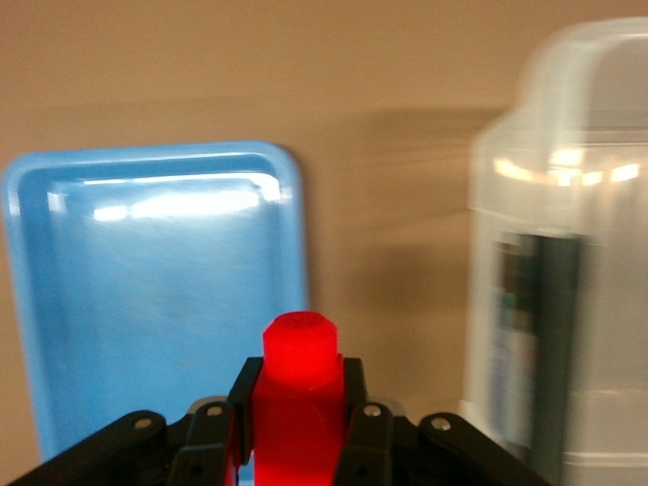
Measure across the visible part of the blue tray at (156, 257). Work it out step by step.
Actual size ≈ 26.8 cm
Edges: (19, 309), (304, 269)
Apparent size = √((304 − 19)² + (309 − 269)²) = 288 px
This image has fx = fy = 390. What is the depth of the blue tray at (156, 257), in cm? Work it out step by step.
Distance from the camera = focal length × actual size / apparent size = 390 × 26.8 / 288 = 36.3 cm
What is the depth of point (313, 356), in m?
0.13
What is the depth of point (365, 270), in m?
0.38
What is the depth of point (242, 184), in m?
0.37
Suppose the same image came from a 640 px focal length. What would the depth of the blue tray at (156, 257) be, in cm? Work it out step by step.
Distance from the camera = focal length × actual size / apparent size = 640 × 26.8 / 288 = 59.6 cm
